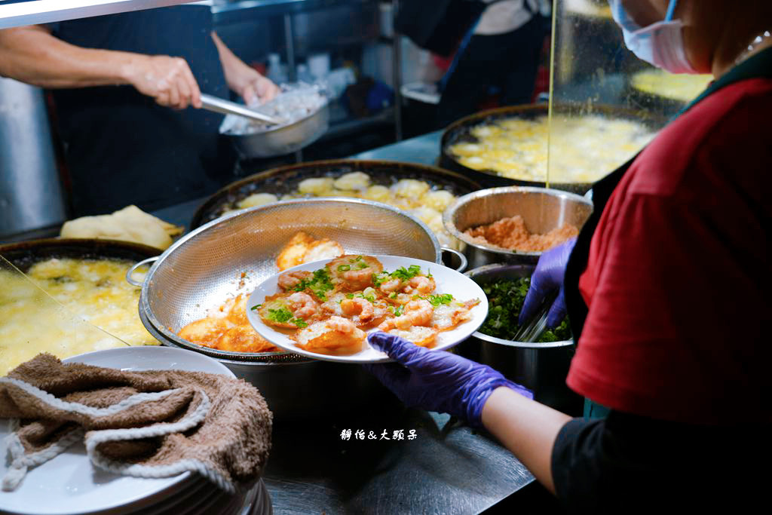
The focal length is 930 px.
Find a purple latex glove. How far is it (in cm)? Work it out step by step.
Location: (437, 378)
Edge pixels: (366, 364), (533, 396)
Size in the image = sqrt((533 - 366)^2 + (396 - 364)^2) = 170 px
Physical size: about 16.8 cm
Depth = focal length * physical size / size in the image = 930 * 16.8 / 170 = 91.9 cm
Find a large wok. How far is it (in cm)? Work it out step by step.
Location: (327, 168)
Edge pixels: (195, 213), (476, 180)
Size in the image = sqrt((476 - 195)^2 + (213 - 180)^2) = 283 px
Physical size: about 47.5 cm
Depth = focal length * physical size / size in the image = 930 * 47.5 / 283 = 156.1 cm
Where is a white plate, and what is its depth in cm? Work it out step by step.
Location: (390, 264)
Edge pixels: (249, 320), (487, 298)
Size in the image = sqrt((487 - 249)^2 + (320 - 298)^2) = 239 px
Physical size: about 26.5 cm
Depth = focal length * physical size / size in the image = 930 * 26.5 / 239 = 103.1 cm
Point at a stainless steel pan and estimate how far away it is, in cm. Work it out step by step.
Location: (250, 263)
Edge pixels: (141, 319), (438, 252)
Size in the image = sqrt((438 - 141)^2 + (319 - 252)^2) = 304 px
Physical size: about 39.3 cm
Depth = focal length * physical size / size in the image = 930 * 39.3 / 304 = 120.2 cm
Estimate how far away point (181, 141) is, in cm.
182.3
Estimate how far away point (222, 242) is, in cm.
123.4
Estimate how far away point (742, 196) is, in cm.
71.0
